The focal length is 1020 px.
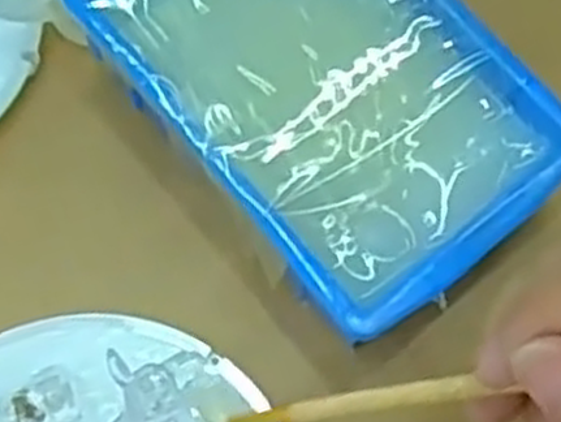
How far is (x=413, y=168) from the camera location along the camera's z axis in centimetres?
30.5

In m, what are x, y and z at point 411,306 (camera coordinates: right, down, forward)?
(0.037, 0.027, 0.286)

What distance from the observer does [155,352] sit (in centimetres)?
31.5

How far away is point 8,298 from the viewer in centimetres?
34.0

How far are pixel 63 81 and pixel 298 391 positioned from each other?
0.131 m

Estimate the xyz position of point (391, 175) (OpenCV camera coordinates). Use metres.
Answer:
(0.033, -0.011, 0.305)

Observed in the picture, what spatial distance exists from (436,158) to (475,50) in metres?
0.036

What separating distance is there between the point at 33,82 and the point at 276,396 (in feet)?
0.439

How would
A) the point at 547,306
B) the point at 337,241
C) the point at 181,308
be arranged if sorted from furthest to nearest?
the point at 181,308, the point at 337,241, the point at 547,306

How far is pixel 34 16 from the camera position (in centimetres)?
34.9

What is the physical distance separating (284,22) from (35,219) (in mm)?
108

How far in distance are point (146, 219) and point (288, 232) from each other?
70 millimetres

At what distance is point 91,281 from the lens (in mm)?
341

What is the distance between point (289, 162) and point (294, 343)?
0.211ft

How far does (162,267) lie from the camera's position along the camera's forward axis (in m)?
0.341

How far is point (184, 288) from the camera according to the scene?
13.36 inches

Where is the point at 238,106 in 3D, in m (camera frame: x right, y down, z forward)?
(-0.012, -0.031, 0.303)

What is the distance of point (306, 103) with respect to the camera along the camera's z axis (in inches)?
11.99

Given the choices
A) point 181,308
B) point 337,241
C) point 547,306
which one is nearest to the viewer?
point 547,306

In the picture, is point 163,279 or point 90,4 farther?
point 163,279

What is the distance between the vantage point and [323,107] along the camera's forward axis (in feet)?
0.999

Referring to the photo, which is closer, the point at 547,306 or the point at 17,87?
the point at 547,306
